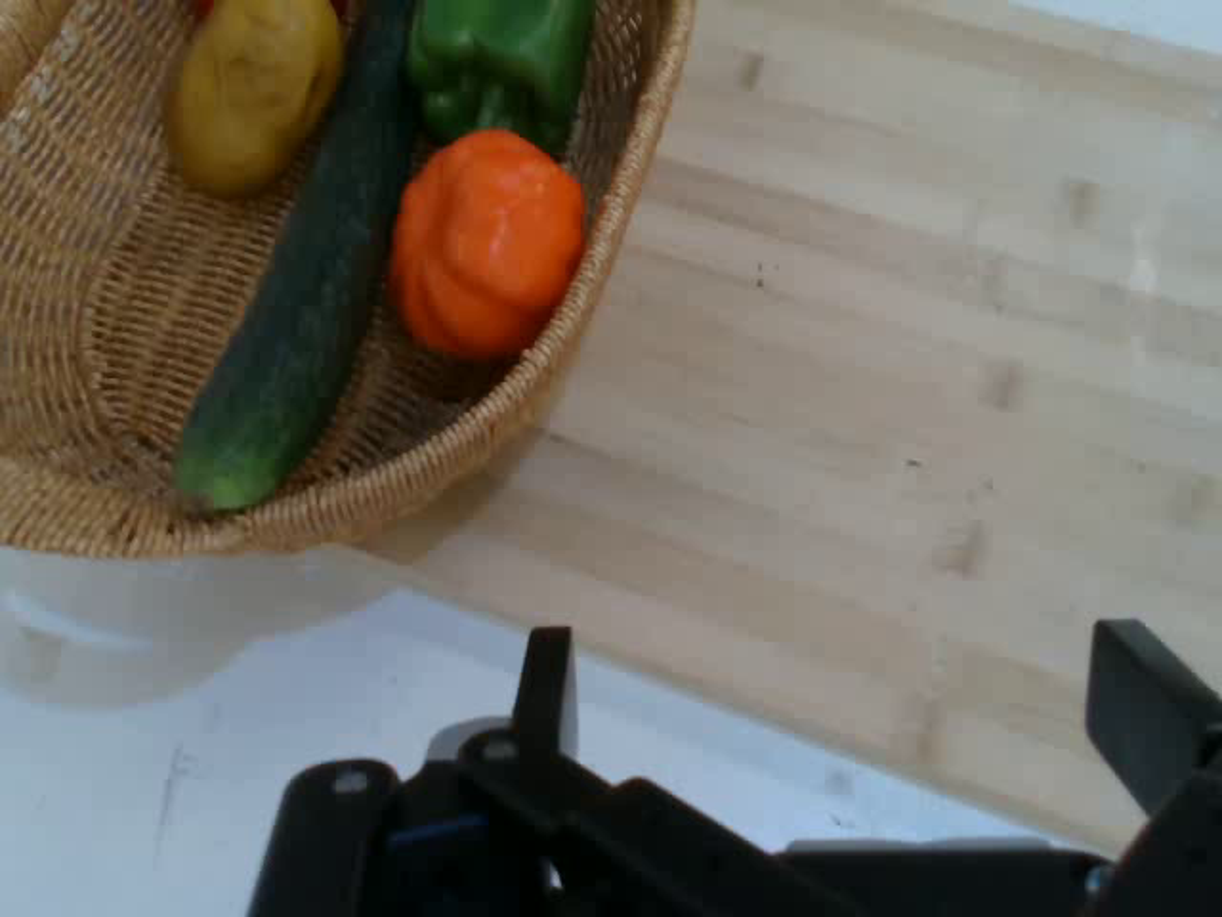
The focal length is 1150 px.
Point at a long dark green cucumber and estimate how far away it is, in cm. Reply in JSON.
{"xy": [270, 400], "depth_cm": 35.7}
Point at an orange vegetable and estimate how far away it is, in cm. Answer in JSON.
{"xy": [485, 253], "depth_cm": 39.9}
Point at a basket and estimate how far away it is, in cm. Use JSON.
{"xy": [128, 272], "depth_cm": 48.0}
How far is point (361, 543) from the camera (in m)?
0.442
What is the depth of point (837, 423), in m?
0.447
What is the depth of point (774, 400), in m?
0.452
